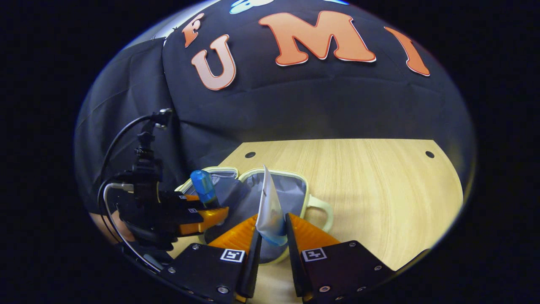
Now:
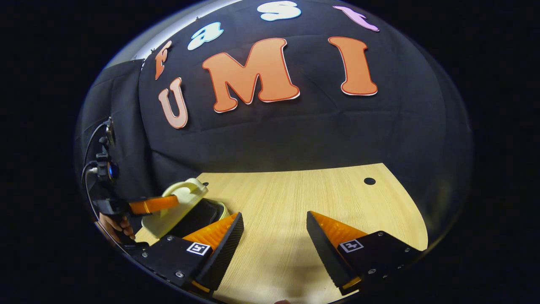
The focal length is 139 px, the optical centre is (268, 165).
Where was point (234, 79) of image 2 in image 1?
[304, 34]
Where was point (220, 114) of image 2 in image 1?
[283, 67]
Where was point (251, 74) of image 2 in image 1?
[324, 33]
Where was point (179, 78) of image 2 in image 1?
[225, 35]
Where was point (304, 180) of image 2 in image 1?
[374, 146]
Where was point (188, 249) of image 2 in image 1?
on the gripper
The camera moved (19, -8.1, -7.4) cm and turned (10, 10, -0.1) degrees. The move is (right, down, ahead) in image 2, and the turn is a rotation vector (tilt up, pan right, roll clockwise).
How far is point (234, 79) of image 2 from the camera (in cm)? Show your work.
Same point in image 1: (304, 34)
Lens distortion: too large to triangulate
Depth by eye ≈ 41.2 cm
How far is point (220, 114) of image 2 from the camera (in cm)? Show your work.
Same point in image 1: (283, 67)
Lens distortion: too large to triangulate
Depth by eye ≈ 51.8 cm
